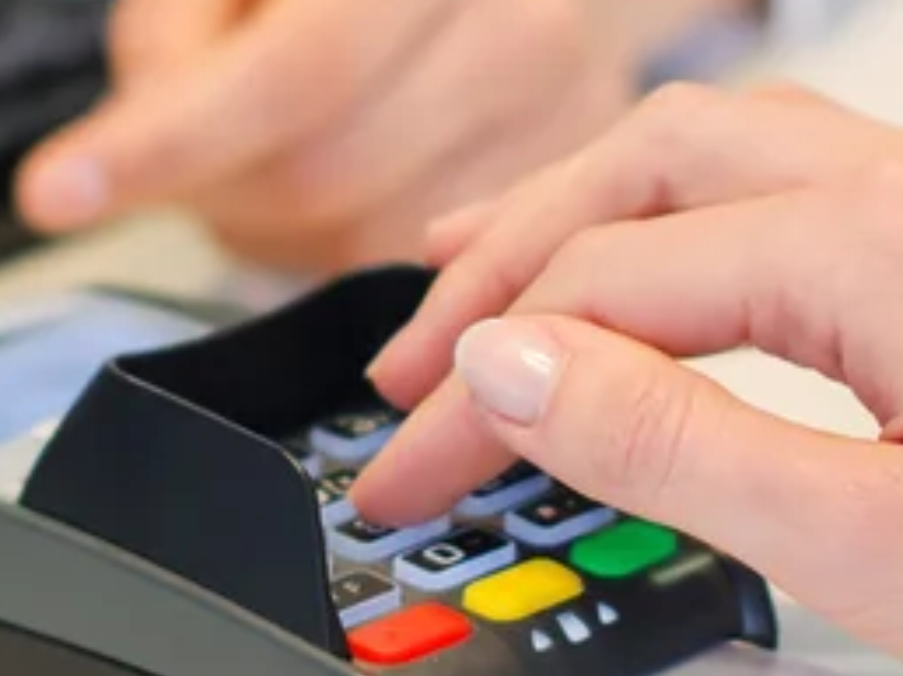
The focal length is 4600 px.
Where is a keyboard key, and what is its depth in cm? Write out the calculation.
Position in the image: (456, 562)
Opposite edges: (397, 579), (516, 548)
Span in pixels = sqrt((516 - 397)^2 + (579 - 548)^2) = 123 px
Actual span ≈ 1.5 cm
Depth = focal length * actual span / span in pixels = 4600 * 1.5 / 123 = 56.1 cm
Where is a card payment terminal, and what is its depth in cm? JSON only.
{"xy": [169, 551], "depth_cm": 56.6}
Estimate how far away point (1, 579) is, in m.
0.580
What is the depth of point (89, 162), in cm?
70.3
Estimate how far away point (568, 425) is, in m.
0.555
